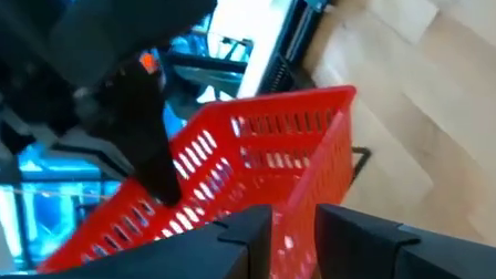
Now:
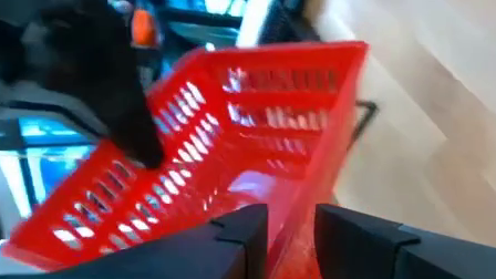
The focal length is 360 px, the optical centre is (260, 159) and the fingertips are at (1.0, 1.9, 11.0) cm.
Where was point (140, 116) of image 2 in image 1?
[162, 159]
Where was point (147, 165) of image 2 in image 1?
[165, 202]
